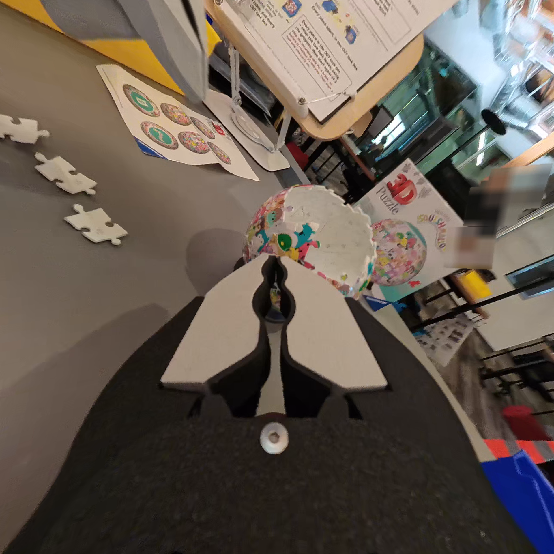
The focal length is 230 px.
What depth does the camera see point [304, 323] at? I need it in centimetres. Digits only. 8.3
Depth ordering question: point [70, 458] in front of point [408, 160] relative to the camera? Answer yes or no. Yes.
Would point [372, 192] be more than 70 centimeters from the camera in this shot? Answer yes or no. No.
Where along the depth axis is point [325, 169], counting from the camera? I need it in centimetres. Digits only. 393.4
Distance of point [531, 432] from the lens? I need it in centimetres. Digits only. 282.2
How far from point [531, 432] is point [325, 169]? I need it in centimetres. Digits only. 448.5
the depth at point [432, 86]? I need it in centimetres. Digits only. 470.6
